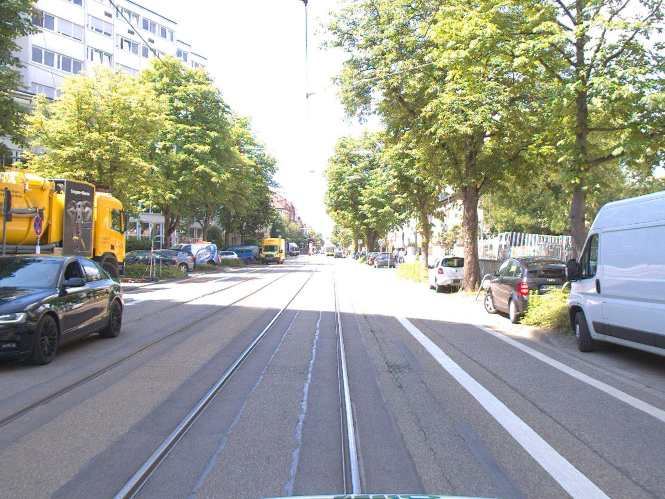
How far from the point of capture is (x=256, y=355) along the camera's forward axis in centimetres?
1020

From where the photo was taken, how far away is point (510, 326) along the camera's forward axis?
1567 centimetres

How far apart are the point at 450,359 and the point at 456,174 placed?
1461 centimetres

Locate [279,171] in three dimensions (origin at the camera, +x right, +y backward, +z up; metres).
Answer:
(-5.96, -75.06, 8.32)

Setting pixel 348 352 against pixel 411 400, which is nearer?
pixel 411 400

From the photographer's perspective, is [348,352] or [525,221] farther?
[525,221]

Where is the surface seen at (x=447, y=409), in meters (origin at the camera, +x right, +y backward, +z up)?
(1.15, -6.72, -1.53)

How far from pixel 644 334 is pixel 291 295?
15.4 m

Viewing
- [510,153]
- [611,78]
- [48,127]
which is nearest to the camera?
[611,78]

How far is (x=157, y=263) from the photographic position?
3383 centimetres

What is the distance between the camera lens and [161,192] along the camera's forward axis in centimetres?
3698

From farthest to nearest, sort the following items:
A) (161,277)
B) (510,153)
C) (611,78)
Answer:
(161,277) > (510,153) > (611,78)

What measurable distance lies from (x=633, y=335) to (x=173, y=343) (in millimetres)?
7143

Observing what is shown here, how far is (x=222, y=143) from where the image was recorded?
150 feet

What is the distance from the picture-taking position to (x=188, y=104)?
149 ft

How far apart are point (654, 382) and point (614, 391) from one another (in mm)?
1101

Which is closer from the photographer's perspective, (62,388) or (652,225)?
(62,388)

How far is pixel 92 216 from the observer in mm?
25056

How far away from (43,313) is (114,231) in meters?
18.2

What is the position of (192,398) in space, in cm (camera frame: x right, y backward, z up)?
(-148, -716, -150)

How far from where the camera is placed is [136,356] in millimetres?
10016

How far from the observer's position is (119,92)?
32691mm

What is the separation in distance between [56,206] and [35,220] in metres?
3.26
